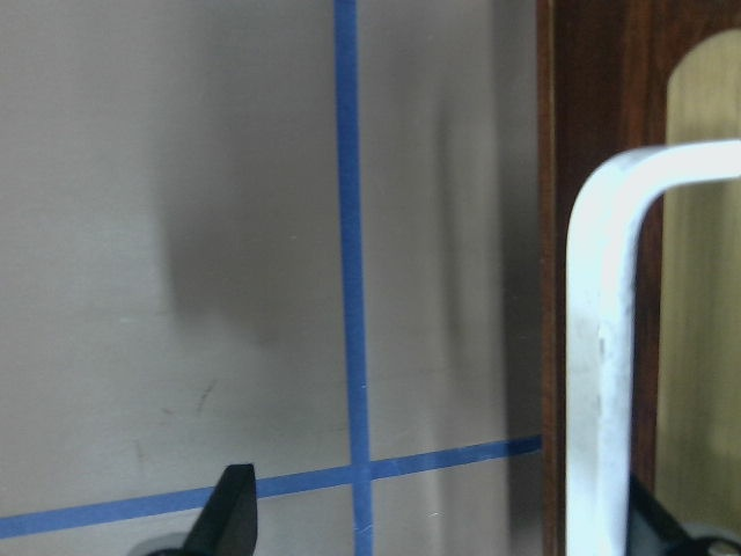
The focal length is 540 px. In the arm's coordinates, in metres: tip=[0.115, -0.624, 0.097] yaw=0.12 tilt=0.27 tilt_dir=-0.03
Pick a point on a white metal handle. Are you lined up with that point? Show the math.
White metal handle: pixel (616, 197)
Spot straight below the gripper: (343, 367)
Offset right in the image ~ 0.047 m
Offset up in the image ~ 0.080 m
Image right, in the arm's axes = (cos(yaw), sin(yaw)) = (cos(0.12), sin(0.12)) = (0.993, 0.120)
Image up, in the arm's axes = (-sin(yaw), cos(yaw)) = (-0.120, 0.993)
Move = offset right * image right + offset up * image up = 0.047 * (0.993, 0.120) + 0.080 * (-0.120, 0.993) = (0.037, 0.085) m
Goal = tip + move = (0.115, -0.624) + (0.037, 0.085) = (0.152, -0.539) m
Distance to move = sqrt(0.037**2 + 0.085**2) = 0.093 m
Lined up (within 0.02 m)? 0.093 >= 0.02, so no
